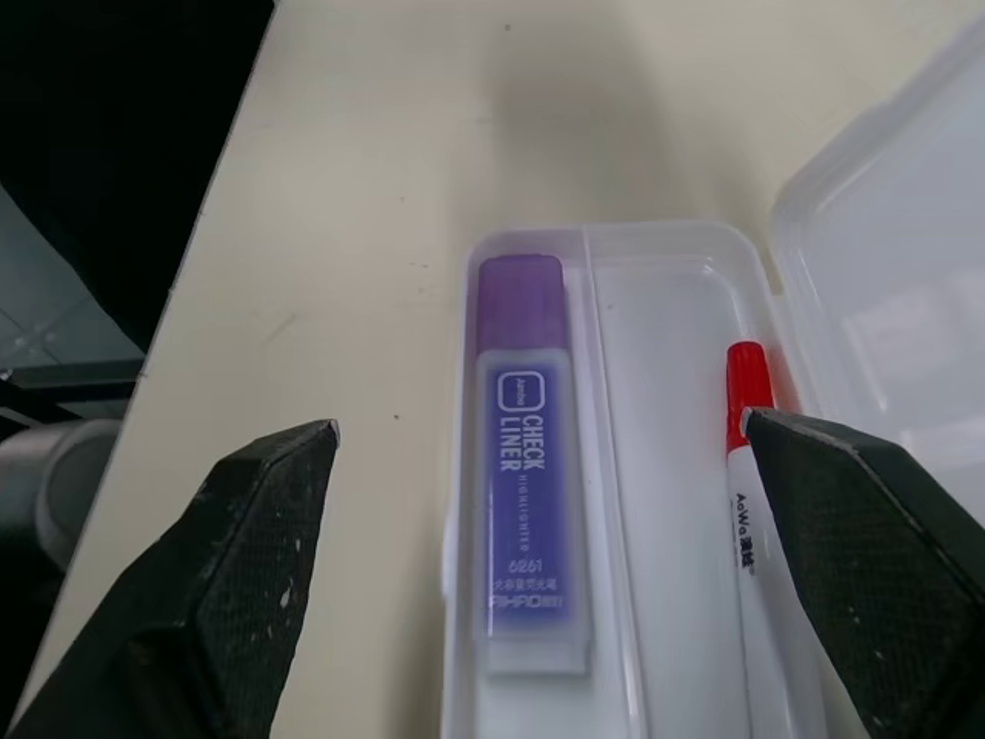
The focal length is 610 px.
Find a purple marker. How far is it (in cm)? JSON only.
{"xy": [531, 578], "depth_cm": 12.6}
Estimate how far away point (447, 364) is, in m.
0.174
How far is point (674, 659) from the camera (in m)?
0.129
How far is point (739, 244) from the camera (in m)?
0.184
